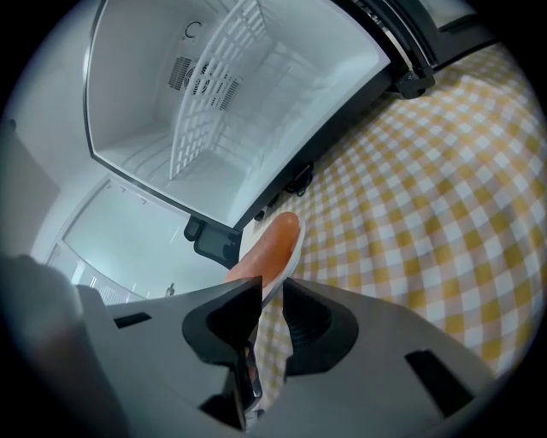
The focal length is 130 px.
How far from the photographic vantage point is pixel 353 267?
0.292ft

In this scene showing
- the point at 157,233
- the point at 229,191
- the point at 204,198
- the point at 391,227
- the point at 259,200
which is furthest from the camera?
the point at 157,233

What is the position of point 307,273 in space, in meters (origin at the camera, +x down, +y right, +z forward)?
(0.060, 0.036, 0.128)

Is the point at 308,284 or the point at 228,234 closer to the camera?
the point at 308,284

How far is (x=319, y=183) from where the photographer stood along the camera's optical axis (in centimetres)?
17.6

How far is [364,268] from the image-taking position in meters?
0.08

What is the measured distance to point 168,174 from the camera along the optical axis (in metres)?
0.24

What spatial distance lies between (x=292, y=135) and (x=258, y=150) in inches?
7.87

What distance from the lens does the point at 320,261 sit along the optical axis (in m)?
0.12

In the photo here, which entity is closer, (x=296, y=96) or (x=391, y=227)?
(x=391, y=227)

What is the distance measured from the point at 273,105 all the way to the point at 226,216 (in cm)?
29.1

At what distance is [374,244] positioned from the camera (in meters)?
0.08

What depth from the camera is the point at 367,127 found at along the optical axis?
4.90 inches

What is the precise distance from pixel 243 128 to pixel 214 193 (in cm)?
19.2

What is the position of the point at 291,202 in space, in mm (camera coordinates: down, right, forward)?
(-25, 31, 227)

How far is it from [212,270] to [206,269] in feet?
0.21

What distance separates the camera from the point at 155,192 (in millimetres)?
218
